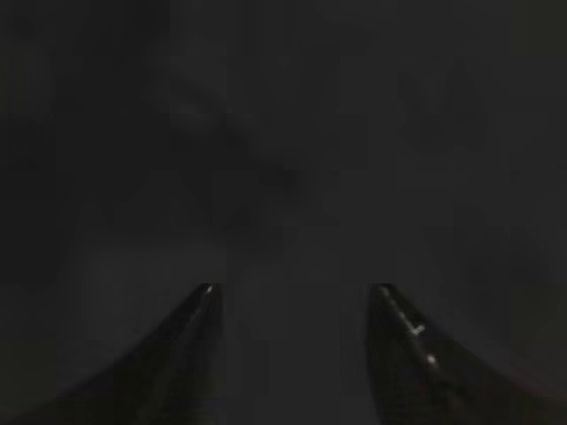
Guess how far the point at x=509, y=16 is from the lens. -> 21.7 cm.
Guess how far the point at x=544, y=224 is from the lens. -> 22.9 cm.
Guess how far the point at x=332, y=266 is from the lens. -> 22.3 cm.
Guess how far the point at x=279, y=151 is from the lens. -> 21.5 cm.
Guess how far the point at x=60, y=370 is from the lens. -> 21.9 cm.
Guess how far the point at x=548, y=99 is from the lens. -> 22.3 cm.
